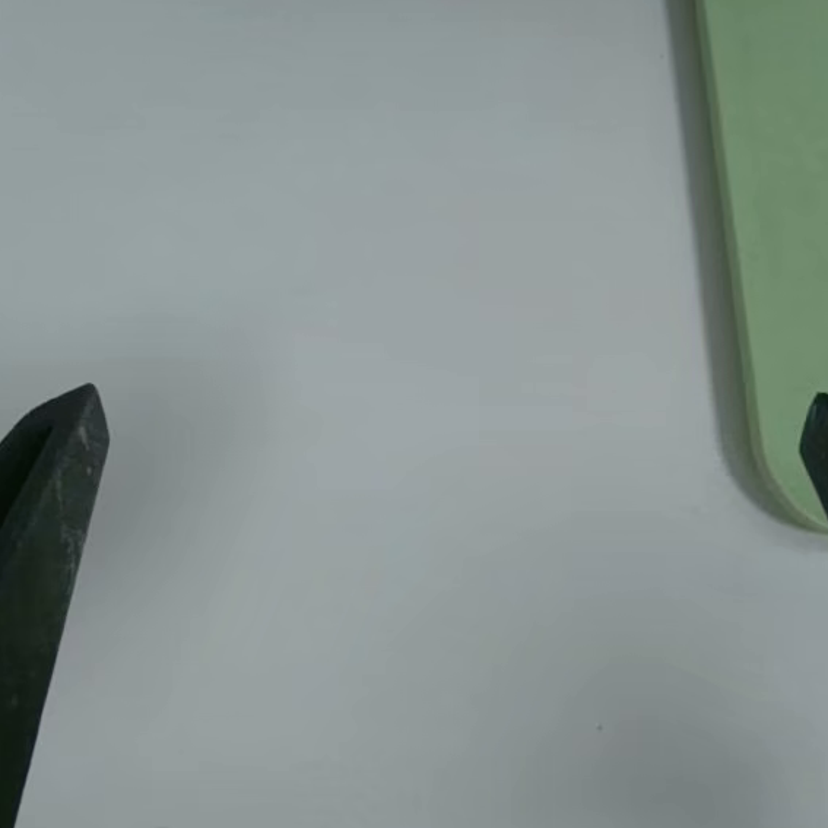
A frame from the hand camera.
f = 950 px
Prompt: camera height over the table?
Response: roughly 307 millimeters

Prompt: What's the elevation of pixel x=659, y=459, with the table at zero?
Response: roughly 0 millimeters

